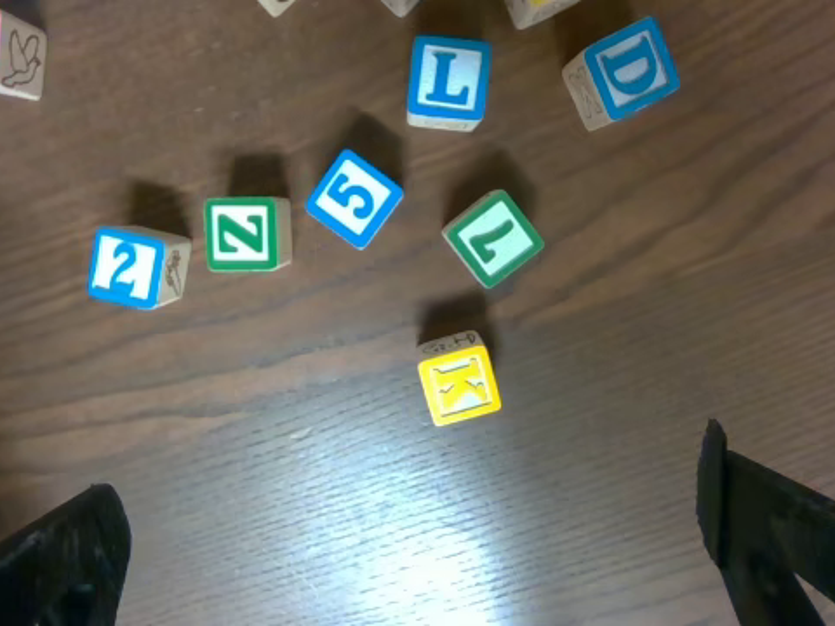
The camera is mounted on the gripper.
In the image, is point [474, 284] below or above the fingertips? above
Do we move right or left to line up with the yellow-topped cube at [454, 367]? right
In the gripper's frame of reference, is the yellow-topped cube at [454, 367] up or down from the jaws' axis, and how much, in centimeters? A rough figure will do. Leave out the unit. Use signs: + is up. -5
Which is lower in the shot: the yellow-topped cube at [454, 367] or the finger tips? the finger tips
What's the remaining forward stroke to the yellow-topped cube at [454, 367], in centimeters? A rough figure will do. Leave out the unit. 14
